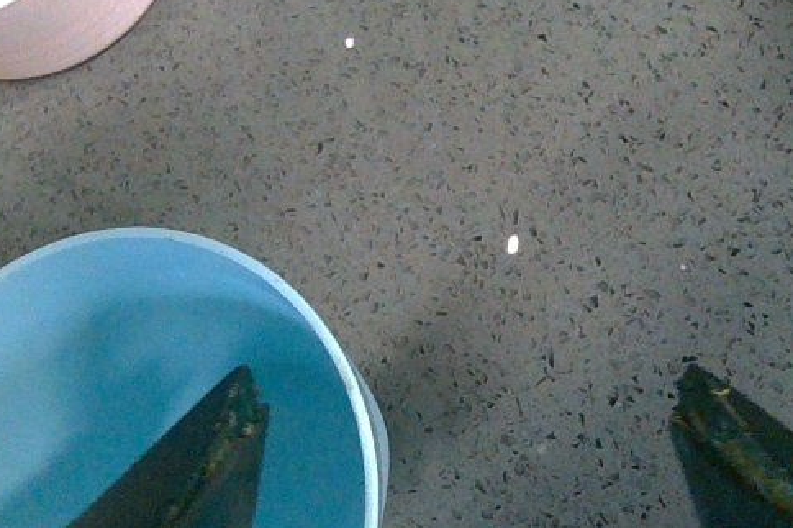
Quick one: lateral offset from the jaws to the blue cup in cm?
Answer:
Left 7.2 centimetres.
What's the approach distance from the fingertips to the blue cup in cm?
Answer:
1.9 centimetres.
